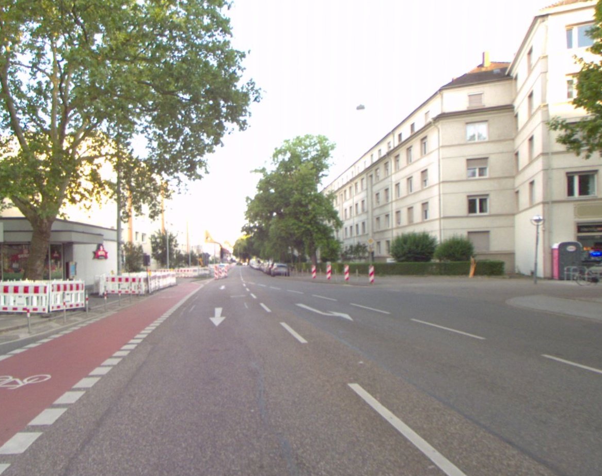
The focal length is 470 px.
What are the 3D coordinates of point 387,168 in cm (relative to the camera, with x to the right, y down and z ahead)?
(936, -806, 5868)

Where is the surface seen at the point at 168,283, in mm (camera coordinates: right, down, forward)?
(-10176, 3435, 34179)

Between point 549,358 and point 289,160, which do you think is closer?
point 549,358

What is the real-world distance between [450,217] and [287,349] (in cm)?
3610

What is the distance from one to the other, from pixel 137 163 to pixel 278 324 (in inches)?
626

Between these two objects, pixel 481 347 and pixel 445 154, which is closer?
pixel 481 347

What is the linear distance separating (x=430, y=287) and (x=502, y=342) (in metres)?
16.6

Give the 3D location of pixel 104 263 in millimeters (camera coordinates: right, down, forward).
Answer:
(-14498, 1785, 32218)

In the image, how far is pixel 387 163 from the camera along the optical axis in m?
58.6

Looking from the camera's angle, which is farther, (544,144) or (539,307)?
(544,144)

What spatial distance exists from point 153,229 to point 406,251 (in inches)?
1586

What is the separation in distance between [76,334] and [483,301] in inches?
557

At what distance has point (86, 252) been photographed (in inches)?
1147

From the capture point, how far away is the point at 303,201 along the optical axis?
2171 inches

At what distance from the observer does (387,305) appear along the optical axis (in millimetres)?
17047

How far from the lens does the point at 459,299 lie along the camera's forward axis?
19.3 meters

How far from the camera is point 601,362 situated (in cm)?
846

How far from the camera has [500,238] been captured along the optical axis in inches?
1648

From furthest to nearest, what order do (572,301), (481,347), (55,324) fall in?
(572,301) → (55,324) → (481,347)

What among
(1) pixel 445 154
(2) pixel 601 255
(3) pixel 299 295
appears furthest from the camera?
(1) pixel 445 154

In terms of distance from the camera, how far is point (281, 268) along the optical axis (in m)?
52.6

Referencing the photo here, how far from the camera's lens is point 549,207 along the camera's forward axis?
108 feet

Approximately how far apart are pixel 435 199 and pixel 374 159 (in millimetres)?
22121
